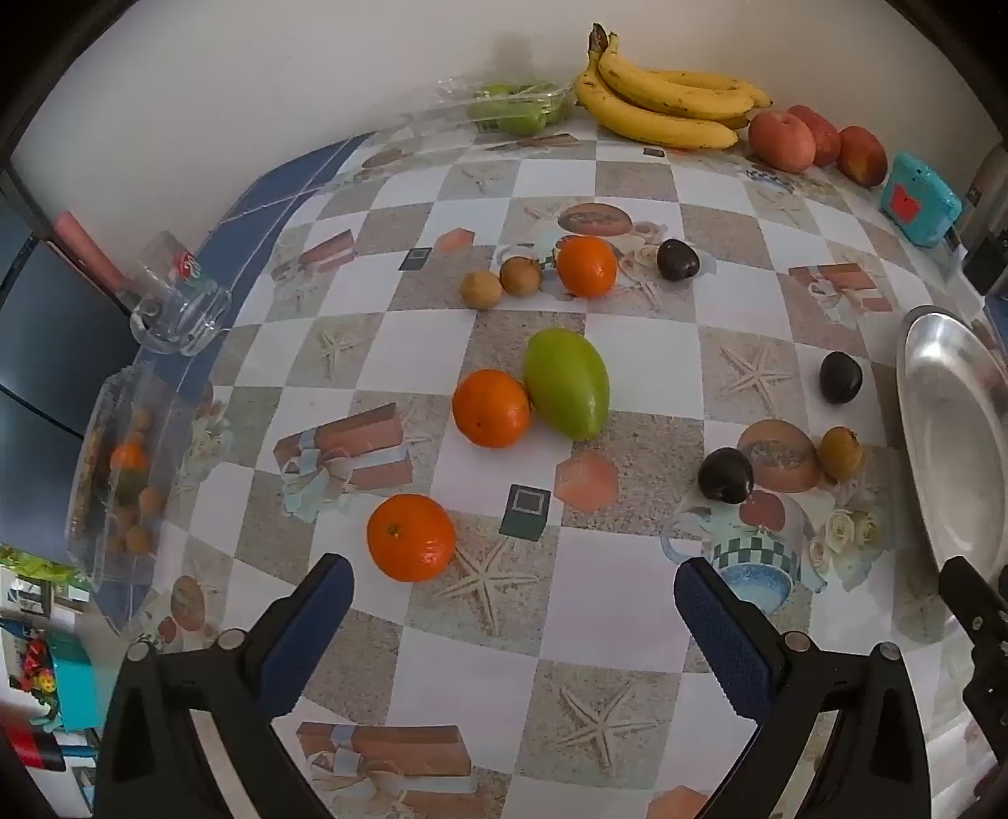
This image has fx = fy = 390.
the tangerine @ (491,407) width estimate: 3.7 cm
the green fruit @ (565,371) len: 5.4 cm
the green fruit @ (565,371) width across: 3.6 cm
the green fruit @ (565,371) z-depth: 16.7 cm
